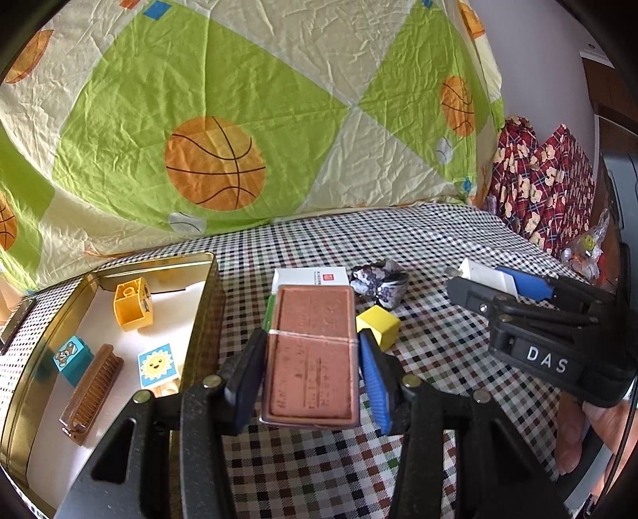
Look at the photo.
Depth to the surface at x=436, y=102, please. Answer in mm. No need to be exact. Answer in a sentence.
Answer: From the look of it, the surface at x=436, y=102 is 387 mm from the camera.
what is distance of the sun block located at x=158, y=365 to the camera
Answer in mm. No need to be exact. Answer in a sentence.
Answer: Along the camera's viewing axis, the sun block located at x=158, y=365 is 138 mm out.
From the camera's point of view, is the yellow cube located at x=379, y=325 or the basketball-print sheet located at x=247, y=111 farther away? Answer in a sentence.
Answer: As for the basketball-print sheet located at x=247, y=111 and the yellow cube located at x=379, y=325, the farther away is the basketball-print sheet.
Tell me the distance between the camera and the flat reddish-brown case located at x=313, y=355. Answer in mm. No need to be exact. Answer in a sentence.
Answer: The z-distance from the camera to the flat reddish-brown case located at x=313, y=355 is 106 mm.
What is the Euclidean distance between the yellow cube located at x=379, y=325 and the surface at x=260, y=365, in mm? No need to be exact. Answer in a sentence.
Answer: Measured in 3D, the distance from the yellow cube located at x=379, y=325 to the surface at x=260, y=365 is 109 mm.
